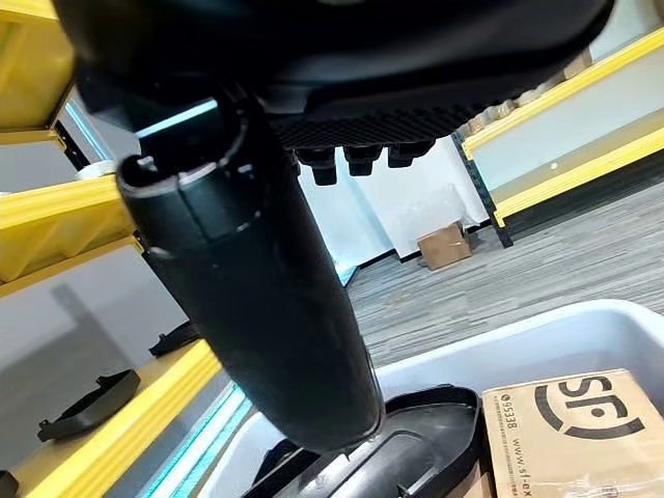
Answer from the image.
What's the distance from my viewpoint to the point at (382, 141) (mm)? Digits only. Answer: 77
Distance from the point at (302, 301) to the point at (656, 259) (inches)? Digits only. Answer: 52.5
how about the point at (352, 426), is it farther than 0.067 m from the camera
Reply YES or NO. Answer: YES
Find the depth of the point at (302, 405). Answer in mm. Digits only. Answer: 76
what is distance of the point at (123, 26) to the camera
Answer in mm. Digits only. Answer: 40
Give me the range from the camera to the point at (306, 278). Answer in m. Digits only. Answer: 0.062
